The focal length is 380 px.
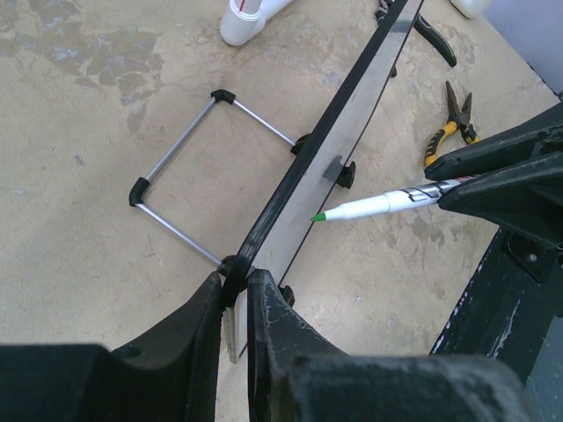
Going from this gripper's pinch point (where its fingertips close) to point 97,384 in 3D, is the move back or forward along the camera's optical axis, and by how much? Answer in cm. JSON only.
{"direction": "back", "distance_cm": 11.3}

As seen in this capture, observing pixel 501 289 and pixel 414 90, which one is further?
pixel 414 90

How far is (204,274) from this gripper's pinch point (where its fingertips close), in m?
0.189

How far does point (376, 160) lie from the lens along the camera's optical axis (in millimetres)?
443

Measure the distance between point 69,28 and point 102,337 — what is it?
285 mm

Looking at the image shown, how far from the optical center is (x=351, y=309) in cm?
37.3

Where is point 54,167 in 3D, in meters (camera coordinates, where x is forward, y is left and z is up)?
(0.304, 0.190, 0.036)

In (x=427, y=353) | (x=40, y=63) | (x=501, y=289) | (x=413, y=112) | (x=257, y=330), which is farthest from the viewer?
(x=413, y=112)

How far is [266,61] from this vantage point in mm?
424

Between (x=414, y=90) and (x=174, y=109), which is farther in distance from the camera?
(x=414, y=90)

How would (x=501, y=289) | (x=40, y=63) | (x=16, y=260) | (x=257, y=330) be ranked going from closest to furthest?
(x=257, y=330) → (x=16, y=260) → (x=40, y=63) → (x=501, y=289)

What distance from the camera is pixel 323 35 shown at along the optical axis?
0.471 metres

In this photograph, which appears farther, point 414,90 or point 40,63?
point 414,90

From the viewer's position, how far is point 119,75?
1.152 ft

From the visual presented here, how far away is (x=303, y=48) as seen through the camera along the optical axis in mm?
451

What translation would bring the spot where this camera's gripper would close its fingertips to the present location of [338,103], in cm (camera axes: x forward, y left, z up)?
(0.7, -3.9, 6.9)

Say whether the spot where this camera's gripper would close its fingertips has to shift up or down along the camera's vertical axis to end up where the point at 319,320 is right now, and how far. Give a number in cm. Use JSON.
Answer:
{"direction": "down", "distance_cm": 7.7}

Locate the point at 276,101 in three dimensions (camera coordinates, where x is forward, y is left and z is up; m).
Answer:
(0.413, 0.006, 0.119)

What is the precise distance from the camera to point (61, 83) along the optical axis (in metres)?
0.327

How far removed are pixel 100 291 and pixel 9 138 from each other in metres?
0.148

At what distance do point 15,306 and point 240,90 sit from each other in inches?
11.18

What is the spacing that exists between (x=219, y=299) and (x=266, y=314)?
0.081 feet

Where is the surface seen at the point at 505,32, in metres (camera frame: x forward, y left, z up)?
(0.655, -0.377, 0.302)

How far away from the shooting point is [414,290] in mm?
409

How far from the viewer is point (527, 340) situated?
44.0 centimetres

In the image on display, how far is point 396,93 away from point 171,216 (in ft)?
1.078

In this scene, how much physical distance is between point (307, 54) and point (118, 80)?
22.0cm
